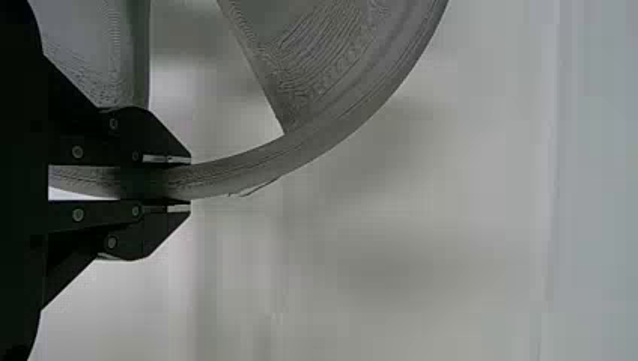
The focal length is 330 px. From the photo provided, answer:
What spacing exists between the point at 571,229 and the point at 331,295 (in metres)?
0.271

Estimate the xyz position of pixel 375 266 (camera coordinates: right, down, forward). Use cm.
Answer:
(5.2, 7.9, 30.6)

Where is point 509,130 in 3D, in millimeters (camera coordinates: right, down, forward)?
(194, -55, 332)

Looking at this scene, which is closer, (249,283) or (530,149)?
(249,283)

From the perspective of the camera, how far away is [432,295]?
317 mm

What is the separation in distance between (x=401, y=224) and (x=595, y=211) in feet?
0.756

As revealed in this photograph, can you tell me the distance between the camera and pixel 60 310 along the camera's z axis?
0.261 meters

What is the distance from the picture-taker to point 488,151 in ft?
1.073

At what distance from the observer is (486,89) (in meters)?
0.327

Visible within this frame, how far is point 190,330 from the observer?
277mm

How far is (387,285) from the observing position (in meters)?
0.308

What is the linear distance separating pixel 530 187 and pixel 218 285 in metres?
0.324

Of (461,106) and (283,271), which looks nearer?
(283,271)

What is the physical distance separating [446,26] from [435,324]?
0.970 ft

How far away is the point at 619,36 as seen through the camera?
0.357 meters

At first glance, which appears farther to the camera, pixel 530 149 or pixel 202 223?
pixel 530 149

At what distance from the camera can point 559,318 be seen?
0.346 m
